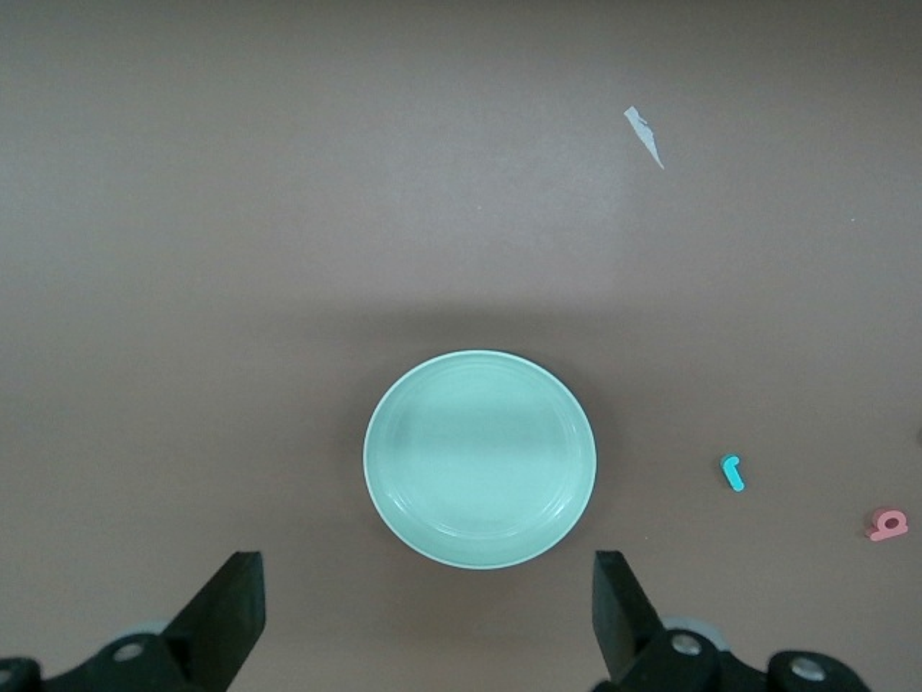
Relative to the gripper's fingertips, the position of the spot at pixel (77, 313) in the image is higher.
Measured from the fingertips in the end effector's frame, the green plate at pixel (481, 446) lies 2.4 cm right, 5.0 cm down and 32.7 cm forward.
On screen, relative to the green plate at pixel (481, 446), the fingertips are lower.
